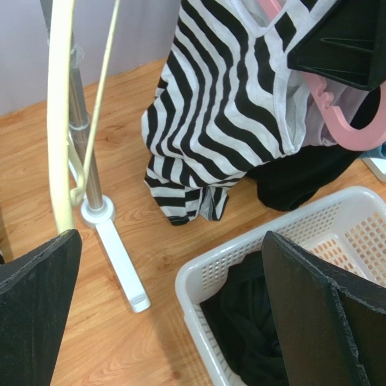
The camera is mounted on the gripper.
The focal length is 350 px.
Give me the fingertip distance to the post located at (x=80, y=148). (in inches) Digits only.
12.2
